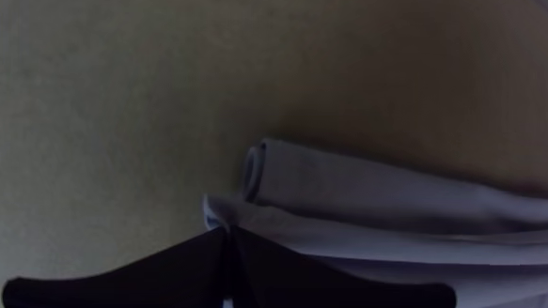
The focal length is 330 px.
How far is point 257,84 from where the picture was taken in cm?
15.4

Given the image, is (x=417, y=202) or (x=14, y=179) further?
(x=417, y=202)

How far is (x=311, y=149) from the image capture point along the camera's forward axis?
14.4 cm

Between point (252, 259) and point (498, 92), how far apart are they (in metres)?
0.236

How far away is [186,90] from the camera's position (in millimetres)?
145

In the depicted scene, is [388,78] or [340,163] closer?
[340,163]

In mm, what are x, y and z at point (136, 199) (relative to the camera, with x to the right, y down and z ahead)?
(-58, 20, 129)

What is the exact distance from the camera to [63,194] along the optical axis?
12.1 cm

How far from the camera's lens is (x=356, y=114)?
0.538ft

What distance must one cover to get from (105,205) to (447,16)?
0.256 m

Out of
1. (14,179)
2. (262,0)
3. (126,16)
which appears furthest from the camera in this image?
(262,0)

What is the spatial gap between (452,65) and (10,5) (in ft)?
0.936

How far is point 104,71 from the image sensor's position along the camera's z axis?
0.449ft

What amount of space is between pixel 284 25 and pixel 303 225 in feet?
0.339

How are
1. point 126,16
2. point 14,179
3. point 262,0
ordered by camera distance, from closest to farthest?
point 14,179, point 126,16, point 262,0

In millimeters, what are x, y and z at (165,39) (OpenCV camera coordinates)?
(-52, -57, 147)

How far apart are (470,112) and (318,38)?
11.6cm

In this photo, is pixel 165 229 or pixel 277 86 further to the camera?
pixel 277 86

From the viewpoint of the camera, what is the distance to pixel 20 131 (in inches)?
4.73

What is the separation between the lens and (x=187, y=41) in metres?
0.150

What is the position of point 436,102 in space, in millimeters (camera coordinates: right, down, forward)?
(101, -31, 181)

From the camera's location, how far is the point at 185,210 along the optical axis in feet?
0.438

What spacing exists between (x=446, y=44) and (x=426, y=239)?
0.441 feet
